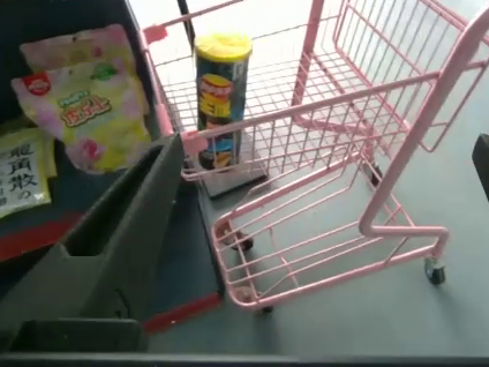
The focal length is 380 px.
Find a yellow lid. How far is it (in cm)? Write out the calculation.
Position in the image: (220, 47)
Opposite edges: (196, 47), (251, 47)
Apparent size = 251 - 196 = 55 px
True size ≈ 6.5 cm
Distance from the camera = focal length × true size / apparent size = 380 × 6.5 / 55 = 44.9 cm
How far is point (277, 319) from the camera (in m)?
1.117
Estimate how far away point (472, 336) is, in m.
1.099
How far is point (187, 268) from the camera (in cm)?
104.0
